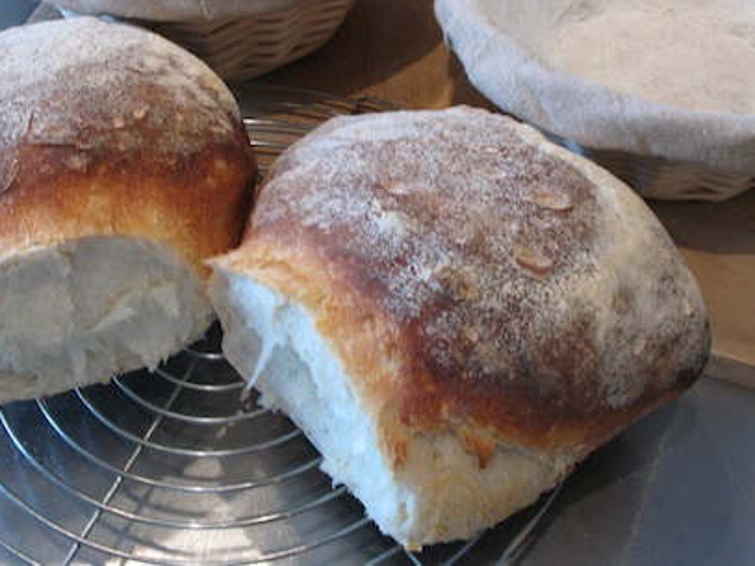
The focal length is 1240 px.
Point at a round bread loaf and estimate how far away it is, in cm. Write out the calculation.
Location: (455, 312)
Edge pixels: (214, 264), (703, 364)
Apparent size = √((703 - 214)² + (364 - 264)²) = 499 px
Actual size ≈ 18.5 cm
Distance from the camera = focal length · actual size / apparent size = 1240 · 18.5 / 499 = 46.0 cm
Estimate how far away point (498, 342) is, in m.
0.443
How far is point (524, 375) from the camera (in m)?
0.443
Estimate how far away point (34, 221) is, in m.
0.467
